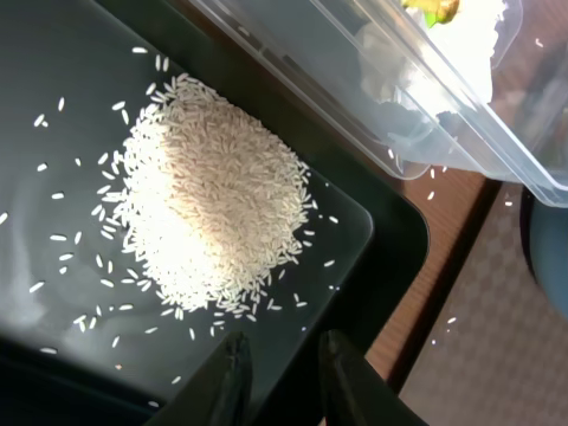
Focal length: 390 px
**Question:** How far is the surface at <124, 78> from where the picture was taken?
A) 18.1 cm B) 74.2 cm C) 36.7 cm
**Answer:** A

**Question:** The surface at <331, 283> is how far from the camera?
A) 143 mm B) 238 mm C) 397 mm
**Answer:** B

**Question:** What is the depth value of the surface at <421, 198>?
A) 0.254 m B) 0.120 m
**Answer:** A

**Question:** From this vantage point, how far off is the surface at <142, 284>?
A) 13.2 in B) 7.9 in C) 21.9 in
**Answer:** B

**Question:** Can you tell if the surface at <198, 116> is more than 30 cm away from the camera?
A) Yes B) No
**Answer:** B

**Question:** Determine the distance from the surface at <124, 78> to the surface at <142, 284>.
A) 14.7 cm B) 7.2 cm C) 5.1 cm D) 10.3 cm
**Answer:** D

